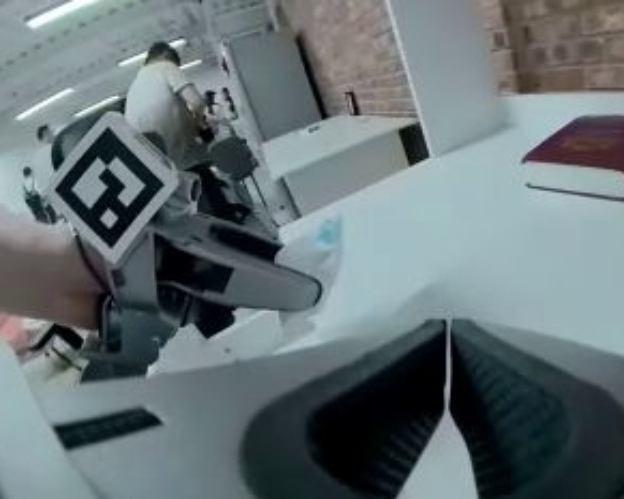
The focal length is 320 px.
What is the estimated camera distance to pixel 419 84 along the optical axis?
1.921 feet

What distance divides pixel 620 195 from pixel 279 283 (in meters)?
0.378

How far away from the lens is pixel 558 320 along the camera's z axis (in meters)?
0.218

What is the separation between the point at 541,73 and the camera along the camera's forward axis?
1.748 ft

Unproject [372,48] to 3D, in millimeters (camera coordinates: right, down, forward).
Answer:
(219, -915, 1300)

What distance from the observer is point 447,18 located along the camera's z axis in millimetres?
533

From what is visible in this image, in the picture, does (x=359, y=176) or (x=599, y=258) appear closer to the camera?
(x=599, y=258)

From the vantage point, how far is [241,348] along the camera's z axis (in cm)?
69.5

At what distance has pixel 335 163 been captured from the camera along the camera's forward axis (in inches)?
47.41

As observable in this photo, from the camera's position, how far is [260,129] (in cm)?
252.7

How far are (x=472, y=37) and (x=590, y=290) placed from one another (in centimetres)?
63.4

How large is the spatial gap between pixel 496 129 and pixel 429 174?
0.844 feet

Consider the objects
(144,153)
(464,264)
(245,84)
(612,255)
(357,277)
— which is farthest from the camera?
(245,84)

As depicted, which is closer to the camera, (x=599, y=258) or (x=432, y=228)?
(x=599, y=258)

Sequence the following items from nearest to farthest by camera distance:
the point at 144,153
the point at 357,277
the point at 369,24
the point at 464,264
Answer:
the point at 144,153 < the point at 464,264 < the point at 357,277 < the point at 369,24

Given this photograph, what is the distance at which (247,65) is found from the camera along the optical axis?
92.01 inches

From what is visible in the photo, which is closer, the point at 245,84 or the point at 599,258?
the point at 599,258

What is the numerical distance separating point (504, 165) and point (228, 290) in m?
0.482

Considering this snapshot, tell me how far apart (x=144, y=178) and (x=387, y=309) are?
0.811ft

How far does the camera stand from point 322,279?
0.824 ft

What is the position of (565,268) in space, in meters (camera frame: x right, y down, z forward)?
(0.234, 0.032, 0.251)

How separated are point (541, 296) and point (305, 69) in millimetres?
2735

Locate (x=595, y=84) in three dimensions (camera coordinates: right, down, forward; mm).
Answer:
(547, -315, 415)
